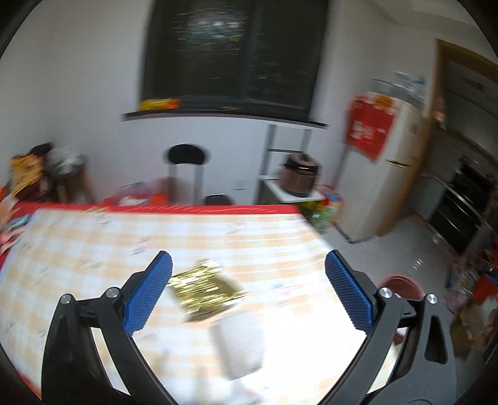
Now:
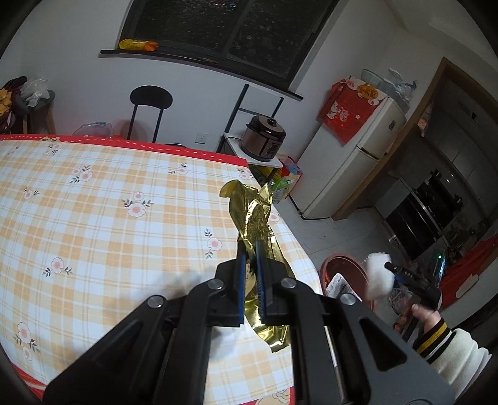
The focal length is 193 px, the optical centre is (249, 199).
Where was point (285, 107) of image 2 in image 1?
[312, 138]
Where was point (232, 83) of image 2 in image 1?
[257, 126]
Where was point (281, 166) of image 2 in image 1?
[322, 197]
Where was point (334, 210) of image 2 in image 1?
[378, 227]
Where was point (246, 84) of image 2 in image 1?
[270, 124]
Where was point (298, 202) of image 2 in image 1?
[344, 228]
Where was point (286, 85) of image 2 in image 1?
[306, 116]
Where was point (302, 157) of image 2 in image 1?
[338, 183]
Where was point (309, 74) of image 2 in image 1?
[326, 100]
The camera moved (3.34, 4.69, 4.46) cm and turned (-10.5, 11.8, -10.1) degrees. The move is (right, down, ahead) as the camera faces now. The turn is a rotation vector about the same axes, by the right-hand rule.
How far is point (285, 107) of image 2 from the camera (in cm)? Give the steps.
Match in image 1: (312, 138)
Lens distortion: too large to triangulate
Depth ≈ 150.1 cm
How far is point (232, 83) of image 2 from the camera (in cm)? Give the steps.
Match in image 1: (257, 126)
Lens distortion: too large to triangulate
Depth ≈ 118.9 cm
